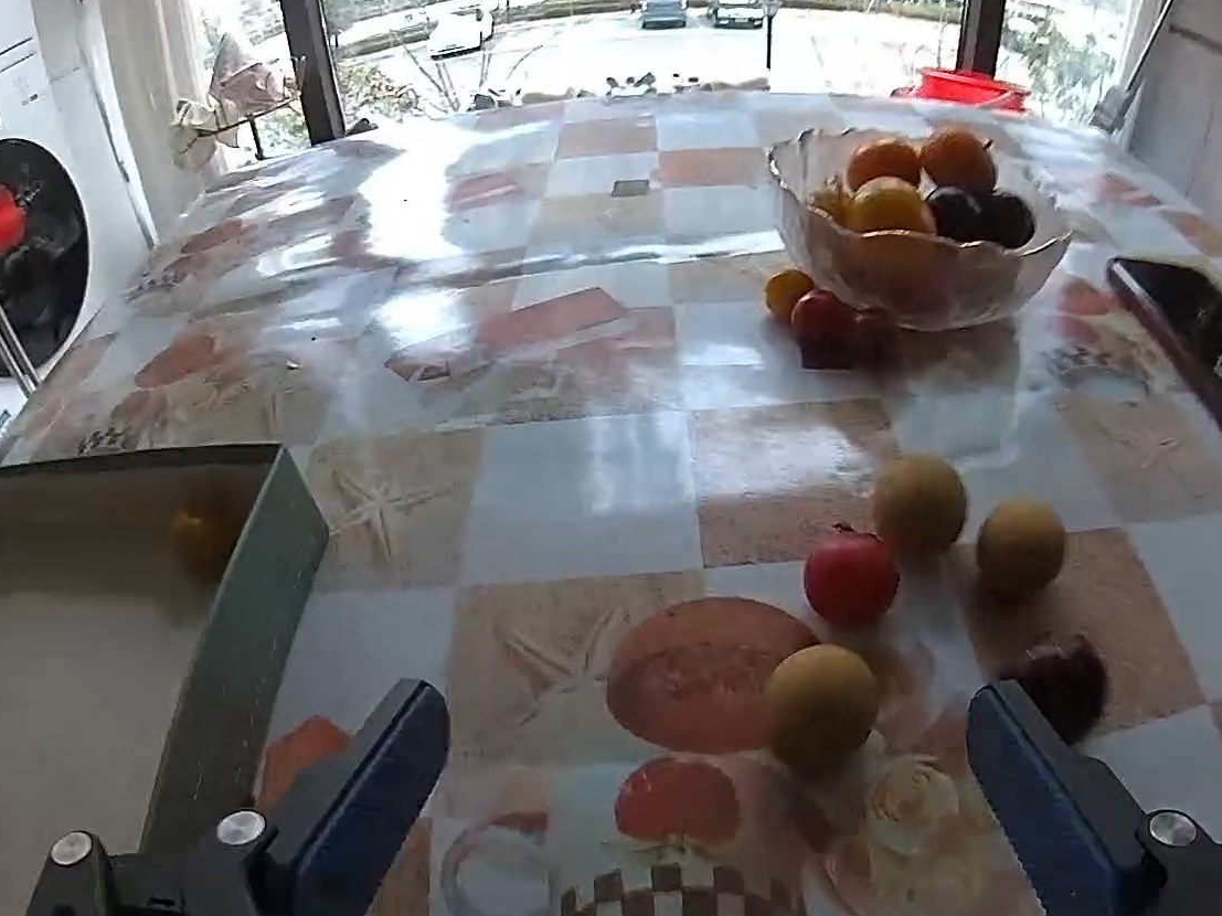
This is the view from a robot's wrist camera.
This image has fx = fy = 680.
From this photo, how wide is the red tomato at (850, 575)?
2.2 cm

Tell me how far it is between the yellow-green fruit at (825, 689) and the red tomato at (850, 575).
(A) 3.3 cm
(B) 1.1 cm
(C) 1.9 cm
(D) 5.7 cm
A

